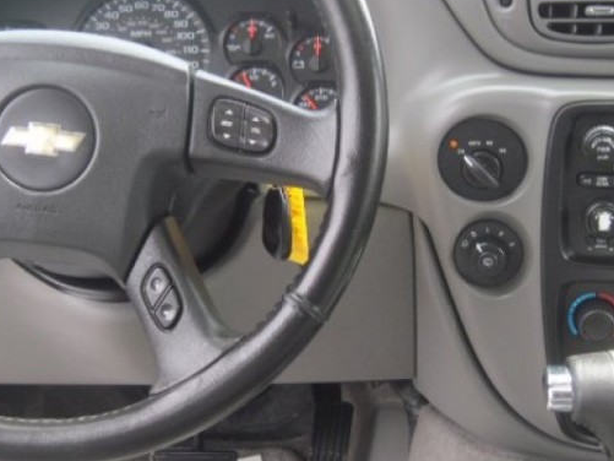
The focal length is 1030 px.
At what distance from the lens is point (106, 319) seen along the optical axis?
1262mm

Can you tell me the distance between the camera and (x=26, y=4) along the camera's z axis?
1349mm

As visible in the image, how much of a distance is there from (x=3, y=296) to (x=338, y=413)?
575mm

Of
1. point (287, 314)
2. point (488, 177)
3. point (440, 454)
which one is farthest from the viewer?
point (440, 454)

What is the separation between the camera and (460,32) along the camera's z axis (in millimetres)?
1153

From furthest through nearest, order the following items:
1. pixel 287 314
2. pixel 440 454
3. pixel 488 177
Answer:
1. pixel 440 454
2. pixel 488 177
3. pixel 287 314

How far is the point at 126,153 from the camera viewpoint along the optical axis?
91cm

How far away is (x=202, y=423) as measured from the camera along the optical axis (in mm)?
852

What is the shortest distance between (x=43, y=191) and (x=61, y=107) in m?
0.08

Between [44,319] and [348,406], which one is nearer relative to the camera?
[44,319]

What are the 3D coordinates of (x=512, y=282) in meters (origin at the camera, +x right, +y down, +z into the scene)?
(0.23, 0.06, 1.19)

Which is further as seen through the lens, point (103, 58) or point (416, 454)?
point (416, 454)

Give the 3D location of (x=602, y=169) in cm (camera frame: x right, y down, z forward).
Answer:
(32, -7, 114)

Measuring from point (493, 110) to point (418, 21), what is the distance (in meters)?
0.13

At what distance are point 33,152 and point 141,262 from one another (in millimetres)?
138

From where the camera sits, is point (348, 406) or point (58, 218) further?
point (348, 406)

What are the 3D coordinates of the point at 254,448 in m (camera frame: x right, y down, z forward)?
(-0.09, 0.35, 1.70)

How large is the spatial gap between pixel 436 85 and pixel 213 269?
0.35 metres

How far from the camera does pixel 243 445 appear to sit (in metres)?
1.69

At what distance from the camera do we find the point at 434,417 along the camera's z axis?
1.42 meters

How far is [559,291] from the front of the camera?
3.91ft

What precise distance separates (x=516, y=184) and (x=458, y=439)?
393 mm

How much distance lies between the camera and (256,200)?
1191mm
